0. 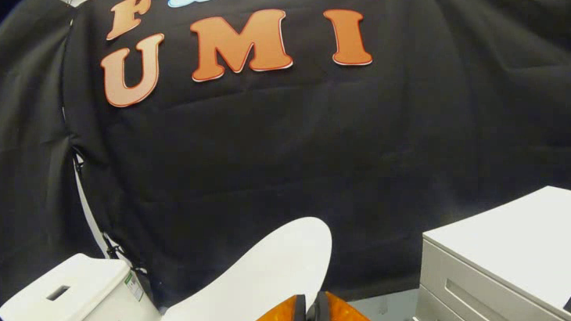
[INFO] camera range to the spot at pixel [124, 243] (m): 1.186
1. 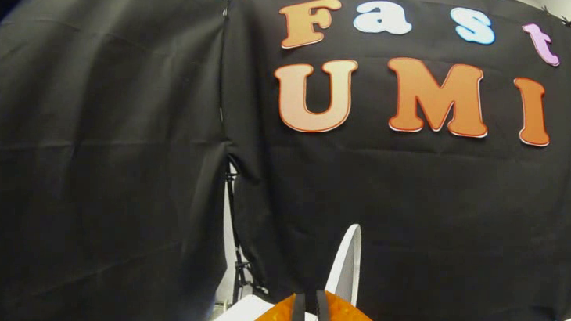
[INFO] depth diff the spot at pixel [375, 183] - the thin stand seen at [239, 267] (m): -0.325
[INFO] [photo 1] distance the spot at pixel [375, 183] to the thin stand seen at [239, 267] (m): 0.923
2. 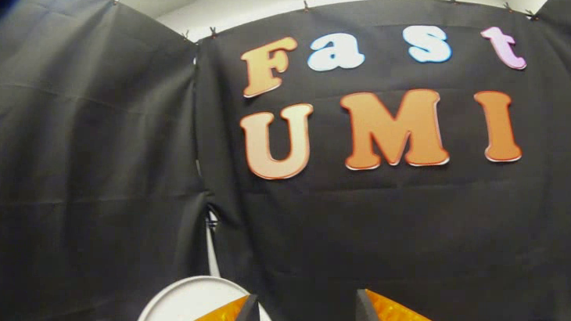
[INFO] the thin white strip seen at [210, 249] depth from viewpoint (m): 1.218
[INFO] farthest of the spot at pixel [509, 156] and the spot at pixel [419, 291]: spot at pixel [419, 291]
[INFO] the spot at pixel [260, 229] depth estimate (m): 1.205
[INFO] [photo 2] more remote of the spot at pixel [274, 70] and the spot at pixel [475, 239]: spot at pixel [274, 70]
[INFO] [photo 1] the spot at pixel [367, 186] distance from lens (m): 0.990
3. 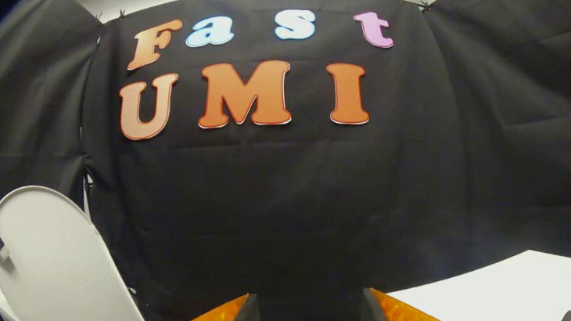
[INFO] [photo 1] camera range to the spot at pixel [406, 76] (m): 0.886
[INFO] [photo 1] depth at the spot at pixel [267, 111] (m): 1.179
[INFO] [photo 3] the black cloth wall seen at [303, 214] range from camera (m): 1.052
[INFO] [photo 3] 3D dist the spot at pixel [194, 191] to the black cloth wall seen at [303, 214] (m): 0.511
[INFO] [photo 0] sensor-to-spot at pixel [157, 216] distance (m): 1.123
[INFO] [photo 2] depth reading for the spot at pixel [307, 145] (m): 1.076
